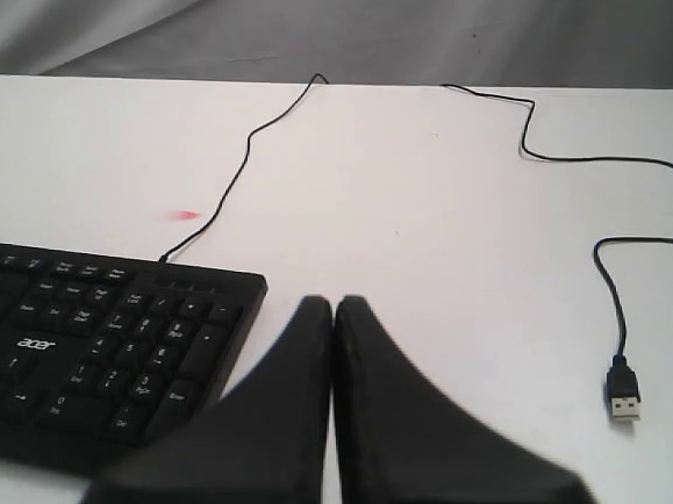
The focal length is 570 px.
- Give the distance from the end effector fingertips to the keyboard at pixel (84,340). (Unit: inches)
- ~9.9 inches
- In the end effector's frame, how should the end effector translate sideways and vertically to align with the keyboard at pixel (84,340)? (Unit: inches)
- left by 5.4 inches, down by 4.4 inches
